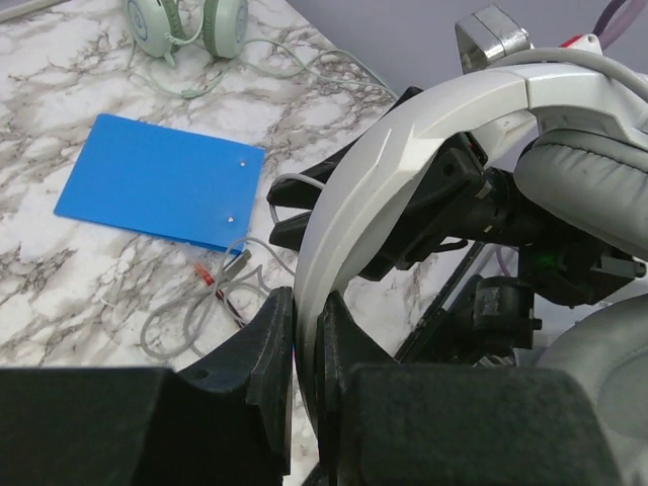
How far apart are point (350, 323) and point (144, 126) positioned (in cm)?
54.5

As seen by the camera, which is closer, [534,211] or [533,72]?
[533,72]

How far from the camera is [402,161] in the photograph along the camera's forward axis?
0.333ft

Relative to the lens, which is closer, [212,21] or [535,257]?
[535,257]

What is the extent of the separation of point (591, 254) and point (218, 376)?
0.31 meters

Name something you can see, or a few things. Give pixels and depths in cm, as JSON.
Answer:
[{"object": "blue board", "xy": [162, 182], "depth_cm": 51.9}, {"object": "white headphones", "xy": [405, 162], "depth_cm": 10.1}]

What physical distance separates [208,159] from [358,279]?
0.27m

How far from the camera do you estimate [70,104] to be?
20.84 inches

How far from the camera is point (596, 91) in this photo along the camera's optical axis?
118mm

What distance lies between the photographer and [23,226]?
456 mm

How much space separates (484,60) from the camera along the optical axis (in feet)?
0.68

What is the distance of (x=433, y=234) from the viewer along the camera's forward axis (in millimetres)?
249

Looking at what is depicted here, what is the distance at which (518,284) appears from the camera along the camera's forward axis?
463mm

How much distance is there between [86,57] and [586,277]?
2.211ft

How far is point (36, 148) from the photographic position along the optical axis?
0.49m

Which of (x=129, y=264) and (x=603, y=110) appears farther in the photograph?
(x=129, y=264)

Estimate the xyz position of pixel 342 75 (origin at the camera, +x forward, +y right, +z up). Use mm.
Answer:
(709, 27, 309)

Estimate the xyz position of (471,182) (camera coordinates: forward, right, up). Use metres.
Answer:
(0.211, 0.077, 0.035)
